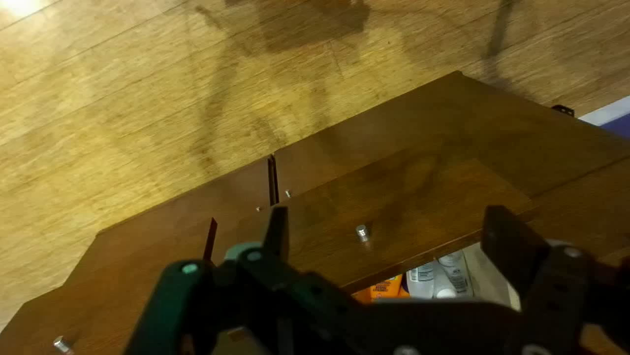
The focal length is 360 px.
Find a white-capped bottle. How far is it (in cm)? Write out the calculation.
Position in the image: (423, 290)
Opposite edges: (406, 280), (433, 280)
Size in the image = 433 - 406 = 27 px
Actual size ≈ 3.8 cm
Depth = focal length · actual size / size in the image = 360 · 3.8 / 27 = 50.7 cm
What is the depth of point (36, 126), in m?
1.149
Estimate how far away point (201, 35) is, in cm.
109.6
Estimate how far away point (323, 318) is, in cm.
8.2
